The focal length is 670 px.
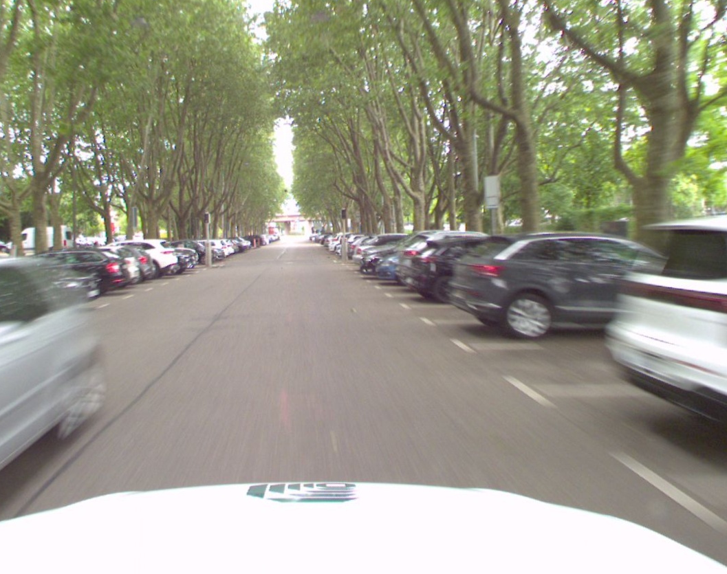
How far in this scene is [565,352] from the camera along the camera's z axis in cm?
863

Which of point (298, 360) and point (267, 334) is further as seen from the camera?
point (267, 334)

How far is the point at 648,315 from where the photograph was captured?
206 inches

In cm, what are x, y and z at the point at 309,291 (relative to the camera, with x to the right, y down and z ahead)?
(-149, 10, 1759)

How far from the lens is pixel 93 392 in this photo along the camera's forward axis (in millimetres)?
5541

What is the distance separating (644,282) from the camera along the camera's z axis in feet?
17.6

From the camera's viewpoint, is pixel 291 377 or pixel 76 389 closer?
pixel 76 389

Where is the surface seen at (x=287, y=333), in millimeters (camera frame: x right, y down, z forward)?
(-1196, 686, 10130)

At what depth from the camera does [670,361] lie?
493 cm

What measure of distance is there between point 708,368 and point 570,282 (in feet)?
17.5

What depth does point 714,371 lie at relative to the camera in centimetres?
453

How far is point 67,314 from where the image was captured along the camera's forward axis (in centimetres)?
492

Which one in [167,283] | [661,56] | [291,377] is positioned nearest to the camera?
[291,377]

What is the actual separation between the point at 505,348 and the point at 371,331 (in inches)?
86.6

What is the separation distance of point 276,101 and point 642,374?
5913 centimetres

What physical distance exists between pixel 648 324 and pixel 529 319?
14.9ft

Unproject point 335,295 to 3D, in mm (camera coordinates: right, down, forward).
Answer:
(-764, 188, 16390)

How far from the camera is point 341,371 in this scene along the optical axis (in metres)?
7.38

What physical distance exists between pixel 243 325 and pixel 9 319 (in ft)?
22.7

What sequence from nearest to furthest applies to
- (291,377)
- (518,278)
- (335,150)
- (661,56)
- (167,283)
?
(291,377)
(518,278)
(661,56)
(167,283)
(335,150)

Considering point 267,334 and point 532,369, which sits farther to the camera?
point 267,334

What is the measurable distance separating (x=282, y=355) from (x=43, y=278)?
3.87 meters

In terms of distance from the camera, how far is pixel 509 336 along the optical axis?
9931 mm
